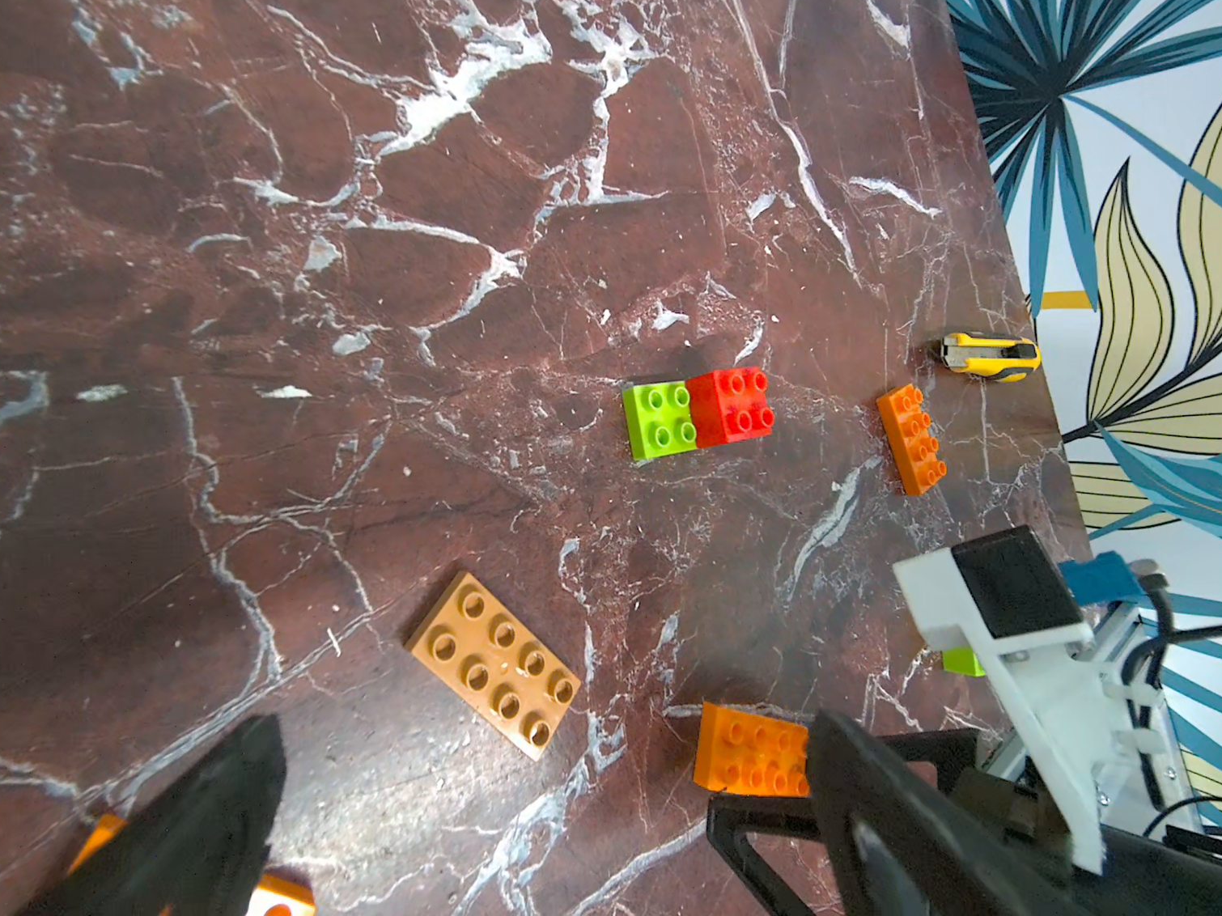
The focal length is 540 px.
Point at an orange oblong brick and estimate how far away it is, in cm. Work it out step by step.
Position in the image: (904, 418)
Opposite edges: (896, 390), (929, 488)
Apparent span = √((929 - 896)² + (488 - 390)²) = 103 px
Actual span ≈ 6.4 cm
Distance = focal length × actual span / apparent span = 540 × 6.4 / 103 = 33.6 cm
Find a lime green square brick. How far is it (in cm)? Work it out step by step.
Position in the image: (661, 428)
Opposite edges: (653, 385), (666, 455)
Apparent span = √((666 - 653)² + (455 - 385)²) = 71 px
Actual span ≈ 3.1 cm
Distance = focal length × actual span / apparent span = 540 × 3.1 / 71 = 23.6 cm
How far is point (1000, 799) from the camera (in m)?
0.177
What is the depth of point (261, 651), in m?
0.170
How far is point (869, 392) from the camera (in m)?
0.360
